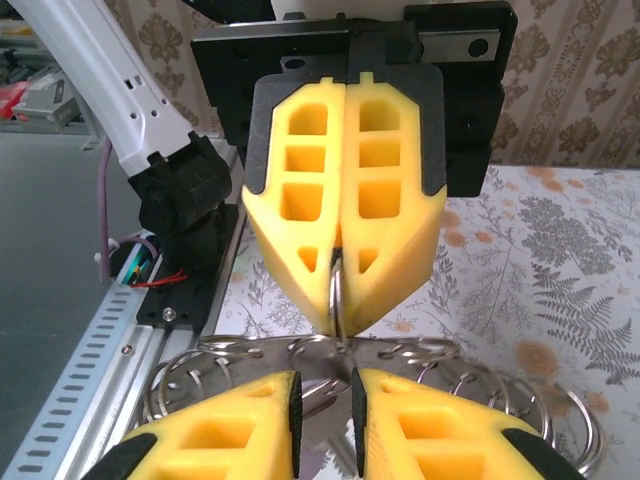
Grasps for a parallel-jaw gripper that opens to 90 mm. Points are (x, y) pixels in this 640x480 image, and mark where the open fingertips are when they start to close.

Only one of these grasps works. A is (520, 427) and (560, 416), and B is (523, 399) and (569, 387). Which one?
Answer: A

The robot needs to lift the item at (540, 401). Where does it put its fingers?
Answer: [[516, 428], [561, 409]]

